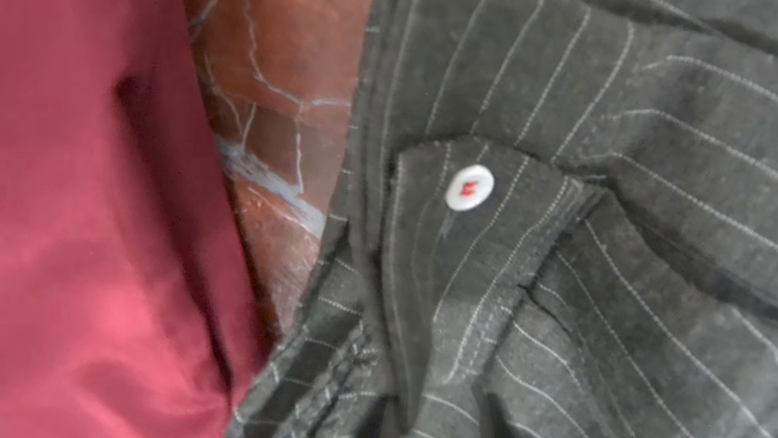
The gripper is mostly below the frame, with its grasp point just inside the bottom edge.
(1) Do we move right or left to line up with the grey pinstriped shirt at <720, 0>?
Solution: I'd say right.
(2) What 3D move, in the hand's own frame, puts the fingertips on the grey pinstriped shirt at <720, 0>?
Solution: Move 0.07 metres right, 0.08 metres up and 0.05 metres forward.
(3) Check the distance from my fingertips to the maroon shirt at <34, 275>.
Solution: The gap is 0.10 metres.
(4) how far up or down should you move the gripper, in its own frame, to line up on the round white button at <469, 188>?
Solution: 0.03 metres up in the tool frame.
